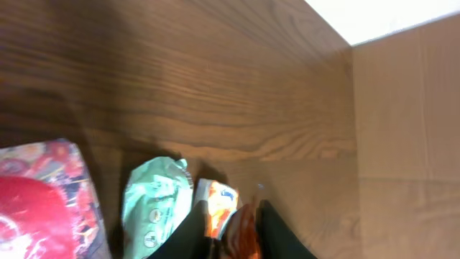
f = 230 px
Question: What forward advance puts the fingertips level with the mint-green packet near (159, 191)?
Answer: The approach-axis offset between the TCP and the mint-green packet near (159, 191) is 8.4 cm.

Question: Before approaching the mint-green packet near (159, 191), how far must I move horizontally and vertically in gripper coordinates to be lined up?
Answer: Aligning the claw with the mint-green packet near (159, 191) in the gripper frame takes 6.1 cm to the left and 6.2 cm down.

